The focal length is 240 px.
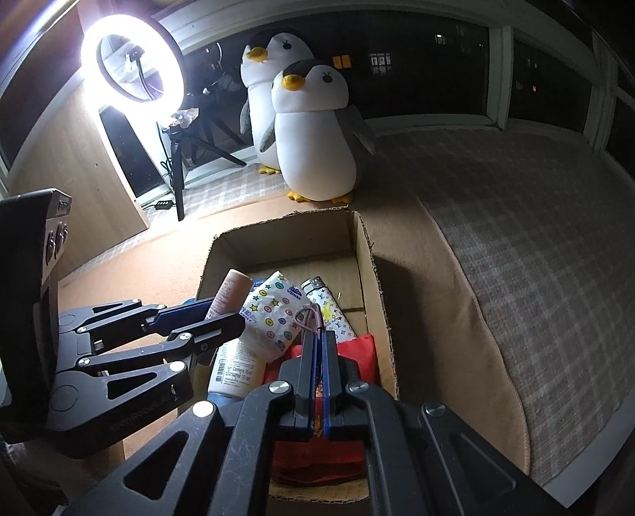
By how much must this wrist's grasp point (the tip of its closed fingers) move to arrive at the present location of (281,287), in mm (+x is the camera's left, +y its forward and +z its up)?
(36, 97, 25)

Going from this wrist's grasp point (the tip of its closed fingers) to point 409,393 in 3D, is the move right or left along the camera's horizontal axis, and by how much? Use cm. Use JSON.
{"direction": "right", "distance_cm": 8.2}

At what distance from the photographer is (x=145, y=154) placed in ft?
1.479

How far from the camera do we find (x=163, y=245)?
406mm

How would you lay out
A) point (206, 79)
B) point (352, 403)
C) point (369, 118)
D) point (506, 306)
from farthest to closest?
1. point (369, 118)
2. point (206, 79)
3. point (506, 306)
4. point (352, 403)

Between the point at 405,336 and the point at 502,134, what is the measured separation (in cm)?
64.1

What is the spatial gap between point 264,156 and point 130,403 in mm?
458

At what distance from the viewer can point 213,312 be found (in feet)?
0.509

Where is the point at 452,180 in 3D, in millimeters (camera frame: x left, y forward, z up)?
(-230, 356, 164)

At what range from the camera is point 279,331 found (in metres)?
0.196

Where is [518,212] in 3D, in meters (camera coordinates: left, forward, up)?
(-0.322, 0.290, 0.101)

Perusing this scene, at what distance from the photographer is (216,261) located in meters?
0.267

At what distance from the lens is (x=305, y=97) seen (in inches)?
9.18

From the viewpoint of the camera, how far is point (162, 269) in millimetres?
364

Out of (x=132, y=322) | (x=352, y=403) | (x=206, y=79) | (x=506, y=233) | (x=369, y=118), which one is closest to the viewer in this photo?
(x=352, y=403)

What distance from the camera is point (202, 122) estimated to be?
0.437 meters

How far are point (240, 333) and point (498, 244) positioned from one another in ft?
1.074

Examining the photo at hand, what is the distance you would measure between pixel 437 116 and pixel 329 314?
0.595 meters

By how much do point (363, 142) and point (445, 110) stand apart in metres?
0.432

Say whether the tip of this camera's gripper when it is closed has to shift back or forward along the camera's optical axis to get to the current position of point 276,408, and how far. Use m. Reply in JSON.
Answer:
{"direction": "back", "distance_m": 0.058}

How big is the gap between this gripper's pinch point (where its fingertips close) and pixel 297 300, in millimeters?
101

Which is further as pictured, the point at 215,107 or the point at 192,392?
the point at 215,107

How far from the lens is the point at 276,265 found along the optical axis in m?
0.306

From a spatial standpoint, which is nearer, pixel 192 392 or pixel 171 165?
pixel 192 392

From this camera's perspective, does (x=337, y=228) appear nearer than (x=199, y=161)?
Yes

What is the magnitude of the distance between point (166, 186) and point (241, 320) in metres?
0.586

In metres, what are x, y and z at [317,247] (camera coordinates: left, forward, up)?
(0.002, 0.296, 0.033)
